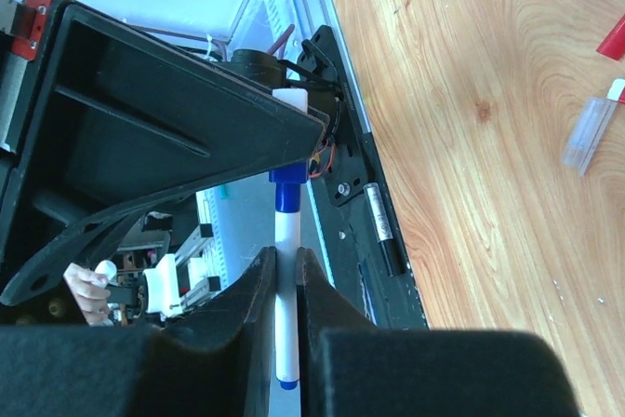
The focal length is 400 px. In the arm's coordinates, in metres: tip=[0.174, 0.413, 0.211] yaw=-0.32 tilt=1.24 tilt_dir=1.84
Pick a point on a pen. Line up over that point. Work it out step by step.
Pen: pixel (386, 241)
Going straight down, the gripper lands at: (552, 239)
Offset right in the image ≈ -0.145 m
Offset up in the image ≈ -0.008 m
Image right, in the arm's axes = (cos(yaw), sin(yaw)) = (cos(-0.32), sin(-0.32)) = (0.949, -0.315)
Image up, in the arm's axes = (-sin(yaw), cos(yaw)) = (0.315, 0.949)
Move = offset right × image right + offset up × image up = -0.145 × (0.949, -0.315) + (-0.008) × (0.315, 0.949) = (-0.140, 0.038) m
Goal = tip + move = (0.174, 0.413) + (-0.140, 0.038) = (0.034, 0.451) m
Length of the move = √((-0.140)² + 0.038²) = 0.145 m
Already lined up (within 0.02 m)? 0.145 ≥ 0.02, so no
